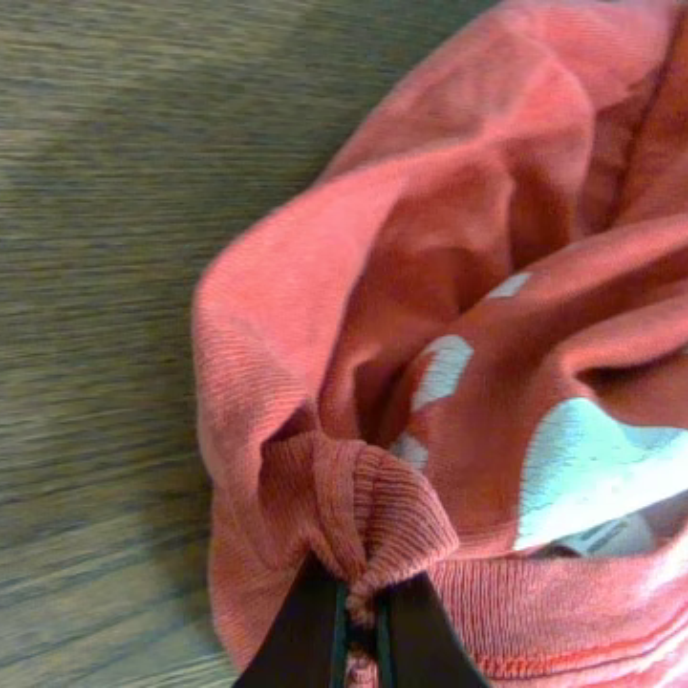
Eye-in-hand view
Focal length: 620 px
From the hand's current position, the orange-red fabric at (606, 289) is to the right.
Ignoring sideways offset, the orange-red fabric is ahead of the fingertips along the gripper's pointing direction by 5.6 centimetres.
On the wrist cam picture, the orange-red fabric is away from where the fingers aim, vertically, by 2.4 centimetres up.
